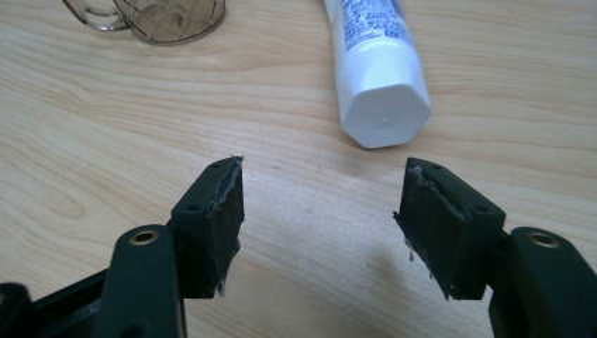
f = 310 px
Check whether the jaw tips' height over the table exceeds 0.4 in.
Yes
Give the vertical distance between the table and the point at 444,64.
Around 0.0 in
